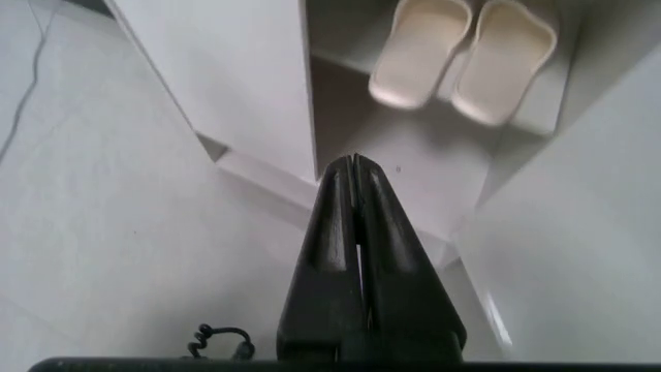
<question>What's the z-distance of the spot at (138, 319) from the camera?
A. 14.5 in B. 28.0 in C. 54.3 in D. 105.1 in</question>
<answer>B</answer>
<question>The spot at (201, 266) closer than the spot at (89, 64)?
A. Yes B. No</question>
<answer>A</answer>
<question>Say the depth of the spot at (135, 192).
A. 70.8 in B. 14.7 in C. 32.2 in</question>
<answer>C</answer>
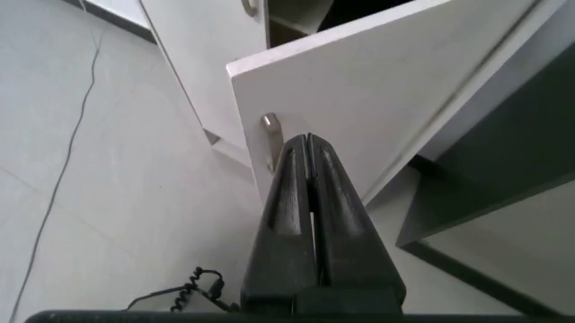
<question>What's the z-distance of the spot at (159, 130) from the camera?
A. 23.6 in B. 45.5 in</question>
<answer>B</answer>
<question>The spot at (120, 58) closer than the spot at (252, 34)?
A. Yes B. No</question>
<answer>B</answer>
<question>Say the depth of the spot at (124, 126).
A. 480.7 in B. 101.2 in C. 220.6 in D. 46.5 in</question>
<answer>D</answer>
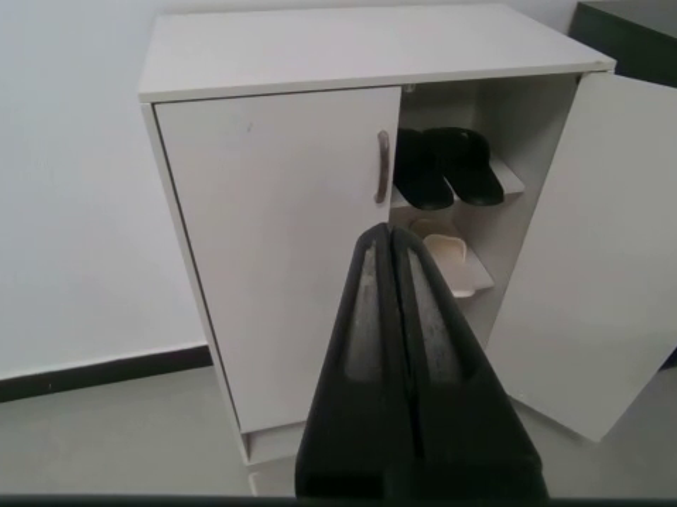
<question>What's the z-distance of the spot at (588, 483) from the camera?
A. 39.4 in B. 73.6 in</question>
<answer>A</answer>
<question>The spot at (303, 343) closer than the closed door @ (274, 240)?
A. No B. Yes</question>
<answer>A</answer>
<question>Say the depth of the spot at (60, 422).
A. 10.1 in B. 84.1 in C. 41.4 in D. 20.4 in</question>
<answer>C</answer>
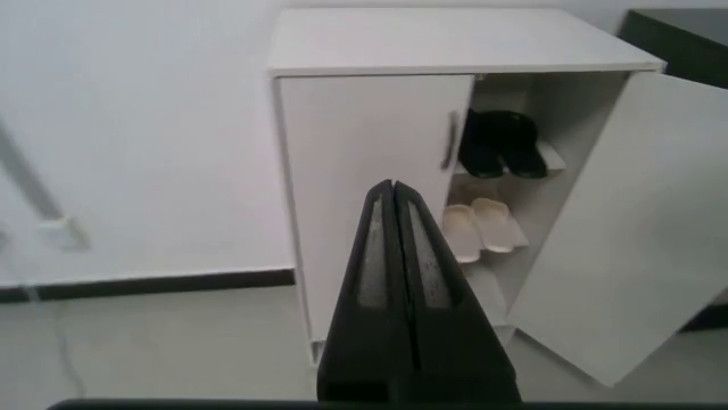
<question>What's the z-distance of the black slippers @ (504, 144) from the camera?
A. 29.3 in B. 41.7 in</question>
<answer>A</answer>
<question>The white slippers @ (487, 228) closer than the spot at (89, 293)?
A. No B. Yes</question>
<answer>B</answer>
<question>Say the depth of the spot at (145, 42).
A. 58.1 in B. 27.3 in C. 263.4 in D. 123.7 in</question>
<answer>B</answer>
